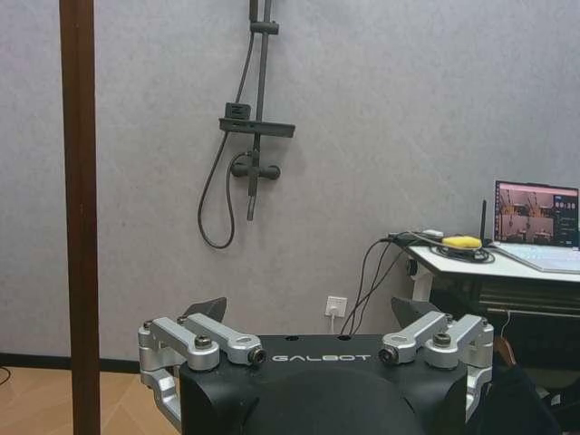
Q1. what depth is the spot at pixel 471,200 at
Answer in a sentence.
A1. Its depth is about 1.49 m.

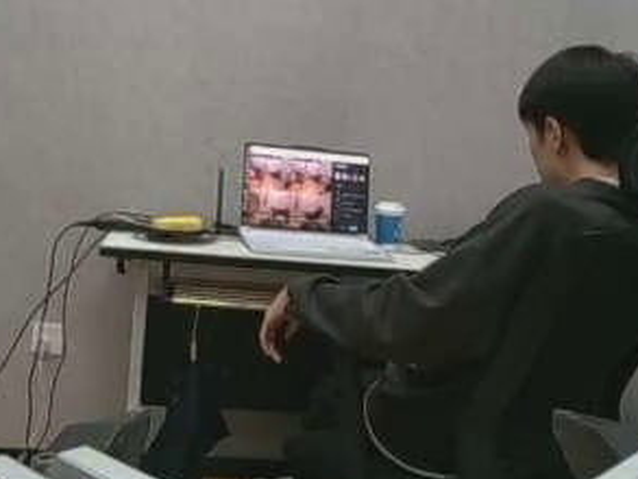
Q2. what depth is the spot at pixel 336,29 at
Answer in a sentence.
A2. Its depth is about 2.41 m.

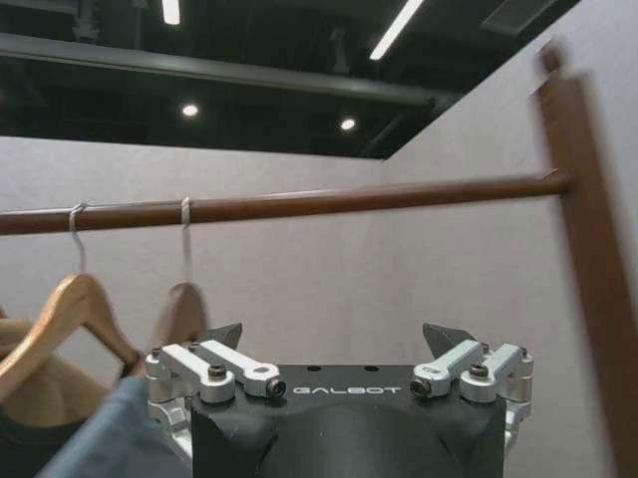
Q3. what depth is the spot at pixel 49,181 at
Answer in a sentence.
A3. Its depth is about 1.81 m.

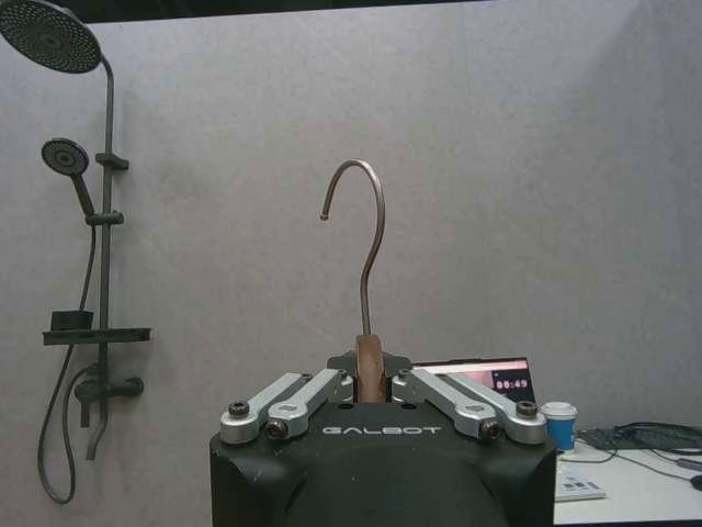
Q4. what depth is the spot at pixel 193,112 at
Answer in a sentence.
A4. Its depth is about 1.43 m.

